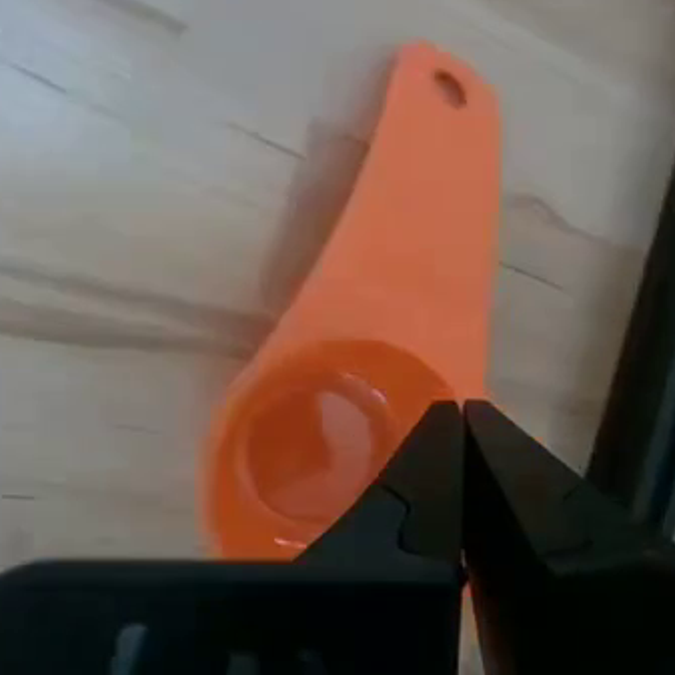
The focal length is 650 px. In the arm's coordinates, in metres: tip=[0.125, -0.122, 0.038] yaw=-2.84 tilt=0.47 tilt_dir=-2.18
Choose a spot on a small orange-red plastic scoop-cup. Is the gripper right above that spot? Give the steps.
Small orange-red plastic scoop-cup: at (371, 353)
Spot straight below the gripper: (383, 392)
Offset right in the picture ≈ -0.003 m
Offset up in the picture ≈ 0.009 m
Picture right, in the arm's axes = (cos(yaw), sin(yaw)) = (cos(-2.84), sin(-2.84)) = (-0.955, -0.297)
Picture up, in the arm's axes = (-sin(yaw), cos(yaw)) = (0.297, -0.955)
Move = offset right × picture right + offset up × picture up = -0.003 × (-0.955, -0.297) + 0.009 × (0.297, -0.955) = (0.006, -0.008) m
Target = tip + move = (0.125, -0.122) + (0.006, -0.008) = (0.131, -0.130) m
Length of the move = √(0.006² + (-0.008)²) = 0.010 m
Lined up (within 0.02 m)? 0.010 < 0.02, so yes
